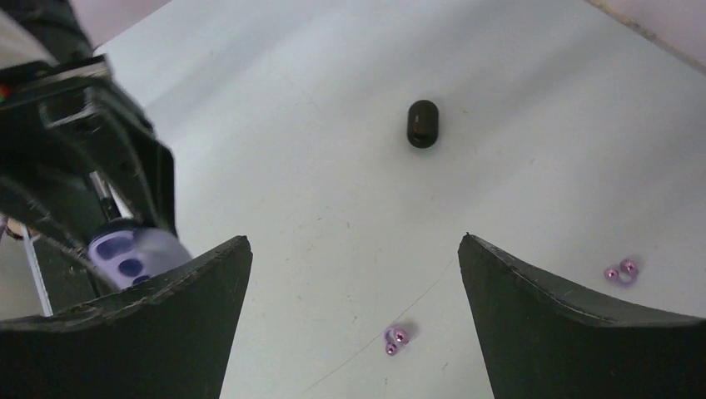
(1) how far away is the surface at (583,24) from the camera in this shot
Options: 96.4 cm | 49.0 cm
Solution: 49.0 cm
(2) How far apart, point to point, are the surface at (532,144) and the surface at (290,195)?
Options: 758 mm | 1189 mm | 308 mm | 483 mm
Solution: 308 mm
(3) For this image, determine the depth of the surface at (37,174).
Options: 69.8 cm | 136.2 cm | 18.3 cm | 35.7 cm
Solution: 18.3 cm
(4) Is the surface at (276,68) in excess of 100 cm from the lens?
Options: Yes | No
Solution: No
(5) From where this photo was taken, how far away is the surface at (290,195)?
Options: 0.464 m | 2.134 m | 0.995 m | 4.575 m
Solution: 0.464 m
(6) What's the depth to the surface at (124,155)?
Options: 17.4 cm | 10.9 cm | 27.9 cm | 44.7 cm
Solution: 17.4 cm
